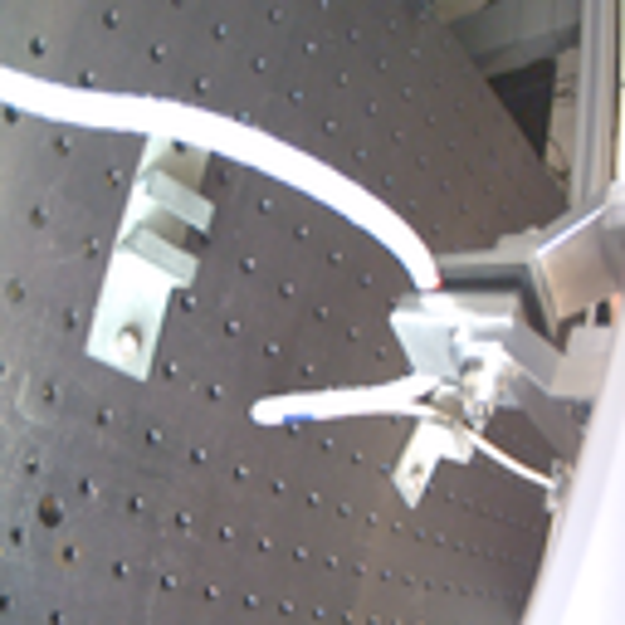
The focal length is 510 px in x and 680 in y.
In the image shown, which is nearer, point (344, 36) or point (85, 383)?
point (85, 383)

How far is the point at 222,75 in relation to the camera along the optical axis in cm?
23.9

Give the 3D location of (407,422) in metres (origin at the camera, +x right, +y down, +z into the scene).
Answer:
(0.064, 0.053, 0.321)

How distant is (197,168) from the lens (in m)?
0.230

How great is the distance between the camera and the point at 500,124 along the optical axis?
38.3cm

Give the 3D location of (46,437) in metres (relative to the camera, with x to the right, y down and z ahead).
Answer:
(-0.109, 0.039, 0.193)

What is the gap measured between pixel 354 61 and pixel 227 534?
212 millimetres

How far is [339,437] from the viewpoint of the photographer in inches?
11.31

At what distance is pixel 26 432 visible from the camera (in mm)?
189

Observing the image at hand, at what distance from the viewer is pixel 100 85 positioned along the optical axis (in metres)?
0.203

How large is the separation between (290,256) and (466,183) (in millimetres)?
159

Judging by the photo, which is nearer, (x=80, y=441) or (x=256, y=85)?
(x=80, y=441)

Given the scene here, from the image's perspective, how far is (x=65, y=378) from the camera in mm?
198

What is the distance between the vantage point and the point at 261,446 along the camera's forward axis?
25.7 cm

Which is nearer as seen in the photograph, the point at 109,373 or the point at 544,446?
the point at 109,373

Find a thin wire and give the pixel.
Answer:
(500,451)

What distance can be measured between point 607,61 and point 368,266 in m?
0.425

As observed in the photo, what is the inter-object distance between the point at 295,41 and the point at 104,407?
172 millimetres
